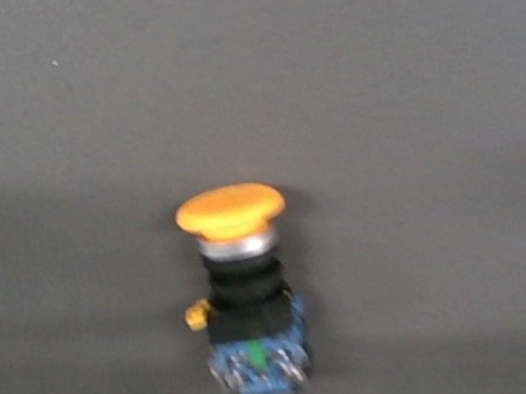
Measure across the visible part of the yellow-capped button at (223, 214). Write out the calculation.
Real size ≈ 3.8 cm
Opposite edges: (180, 226), (282, 200)
Size in the image = √((282 − 180)² + (226 − 200)²) = 105 px
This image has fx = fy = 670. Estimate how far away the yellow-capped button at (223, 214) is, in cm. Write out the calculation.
Depth = focal length × real size / size in the image = 670 × 3.8 / 105 = 24.2 cm
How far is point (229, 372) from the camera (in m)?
0.255
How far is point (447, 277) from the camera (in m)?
0.267
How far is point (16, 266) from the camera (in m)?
0.278
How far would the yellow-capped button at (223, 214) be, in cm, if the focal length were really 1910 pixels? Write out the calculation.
Depth = focal length × real size / size in the image = 1910 × 3.8 / 105 = 69.1 cm
